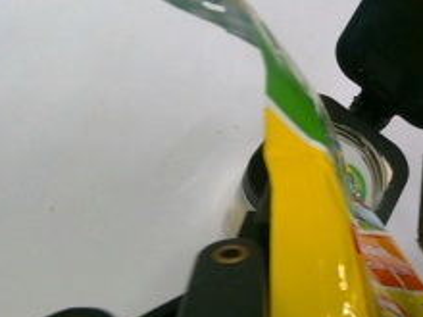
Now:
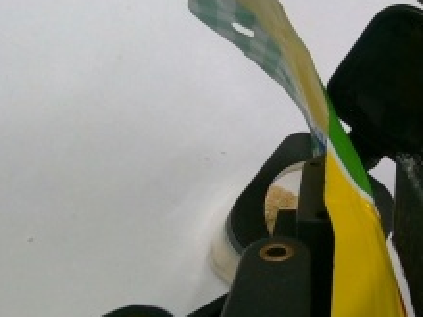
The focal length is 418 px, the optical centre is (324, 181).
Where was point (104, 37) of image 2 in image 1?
[117, 17]
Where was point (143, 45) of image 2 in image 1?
[154, 24]
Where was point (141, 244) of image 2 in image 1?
[158, 213]
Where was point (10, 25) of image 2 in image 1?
[27, 7]
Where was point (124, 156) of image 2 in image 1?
[139, 129]
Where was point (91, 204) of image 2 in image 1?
[108, 174]
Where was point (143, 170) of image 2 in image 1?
[157, 142]
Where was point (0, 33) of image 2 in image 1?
[18, 14]
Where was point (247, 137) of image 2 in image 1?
[257, 111]
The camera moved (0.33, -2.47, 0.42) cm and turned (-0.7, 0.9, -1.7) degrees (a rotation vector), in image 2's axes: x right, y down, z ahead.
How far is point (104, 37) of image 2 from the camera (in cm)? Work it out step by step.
Match in image 1: (117, 17)
Lens distortion: small
With the camera's turn undone = (117, 17) rotated by (0.7, -0.9, 1.7) degrees = (113, 3)
Parallax in y = 3 - 37 = -34 px
Pixels from centre = 3 - 181 = -178 px
Depth = (focal length · move down - pixels from centre · move ahead) / parallax = (418 · (-2.47) - (-178) · 0.42) / (-34) = (-1032.46 - (-74.76)) / (-34) = -957.7 / (-34) = 28.2 cm
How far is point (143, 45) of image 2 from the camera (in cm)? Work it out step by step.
Match in image 1: (154, 24)
Lens distortion: small
With the camera's turn undone = (154, 24) rotated by (0.7, -0.9, 1.7) degrees = (150, 12)
Parallax in y = 12 - 45 = -33 px
Pixels from centre = 12 - 181 = -169 px
Depth = (focal length · move down - pixels from centre · move ahead) / parallax = (418 · (-2.47) - (-169) · 0.42) / (-33) = (-1032.46 - (-70.98)) / (-33) = -961.48 / (-33) = 29.1 cm
